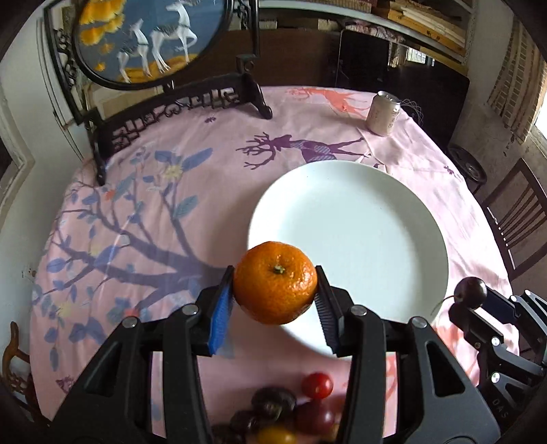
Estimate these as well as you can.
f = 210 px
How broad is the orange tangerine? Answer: 43 millimeters or so.
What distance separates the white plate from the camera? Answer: Around 263 millimeters.
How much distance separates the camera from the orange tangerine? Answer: It's about 93 millimeters away.
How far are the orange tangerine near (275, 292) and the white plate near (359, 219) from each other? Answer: That's roughly 207 millimeters.
